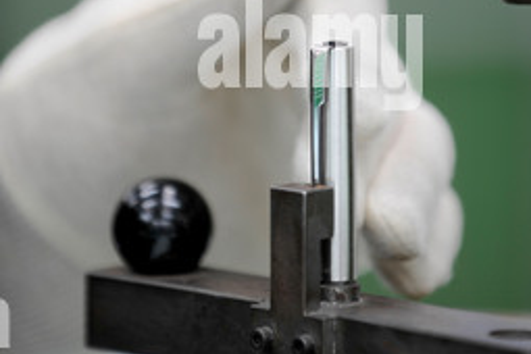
Q1. Jaw opening for the silver pen barrel at (334, 150), in cm?
A1. 1.0 centimetres

Q2. To grasp the black ball knob at (161, 228), what opening width is needed?
(A) 2.8 centimetres (B) 0.8 centimetres (C) 1.5 centimetres
A2. (A) 2.8 centimetres

Q3. Before I go further, how long is the silver pen barrel at (334, 150)?
(A) 6.2 centimetres (B) 3.4 centimetres (C) 1.0 centimetres (D) 1.8 centimetres
A3. (A) 6.2 centimetres

